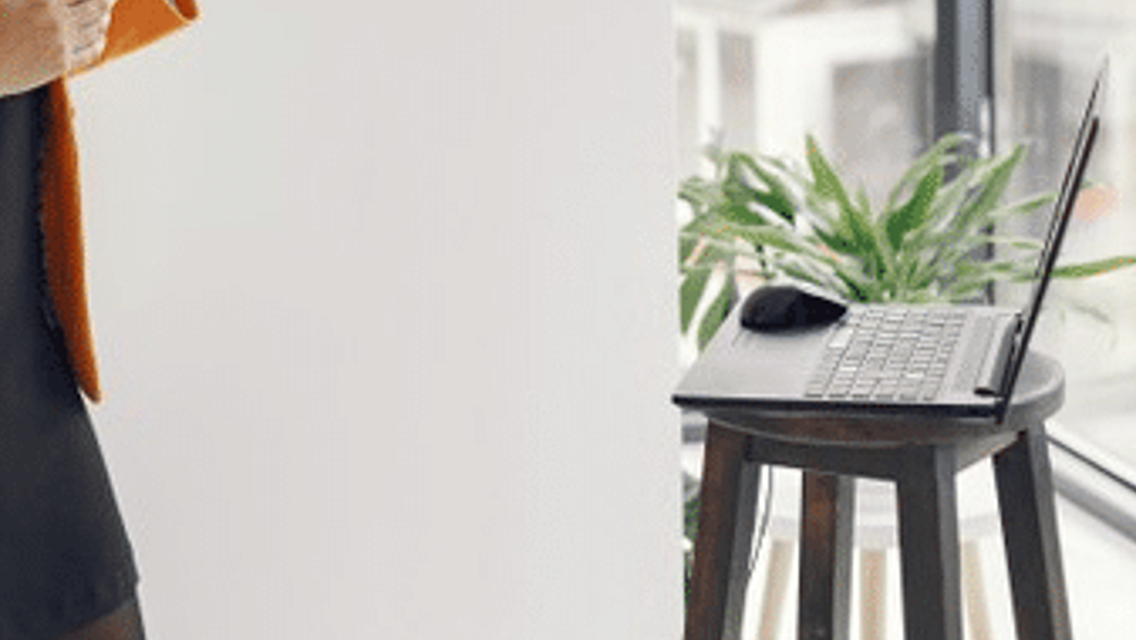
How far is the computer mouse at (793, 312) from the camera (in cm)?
252.9
